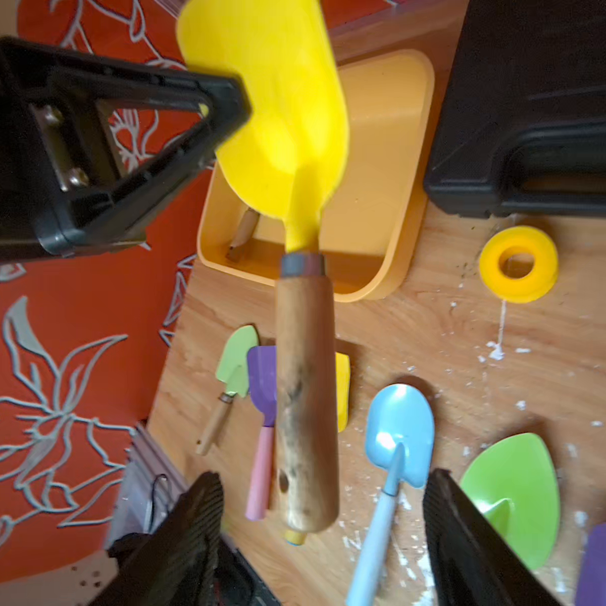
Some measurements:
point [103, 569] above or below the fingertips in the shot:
below
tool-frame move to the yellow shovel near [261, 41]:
left by 27 mm, up by 113 mm and forward by 105 mm
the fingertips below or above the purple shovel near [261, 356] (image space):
below
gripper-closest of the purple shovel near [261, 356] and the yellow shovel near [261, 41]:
the yellow shovel
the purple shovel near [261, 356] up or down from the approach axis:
down
